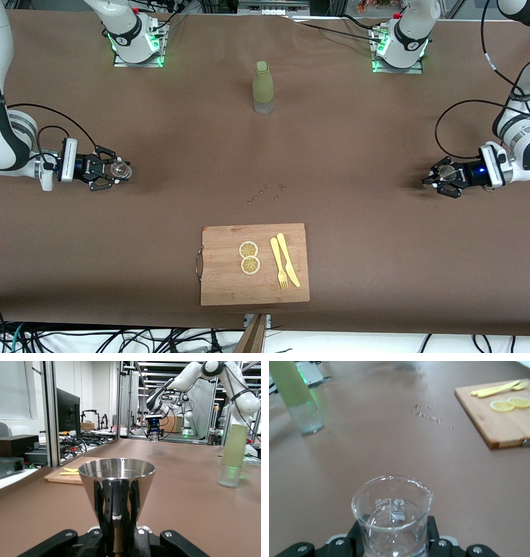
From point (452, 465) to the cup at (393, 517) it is 214mm.
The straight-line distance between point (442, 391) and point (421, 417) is 202mm.
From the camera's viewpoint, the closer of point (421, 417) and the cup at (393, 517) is the cup at (393, 517).
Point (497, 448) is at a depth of 373mm.
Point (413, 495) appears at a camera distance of 199mm.
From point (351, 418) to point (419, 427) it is 231mm.
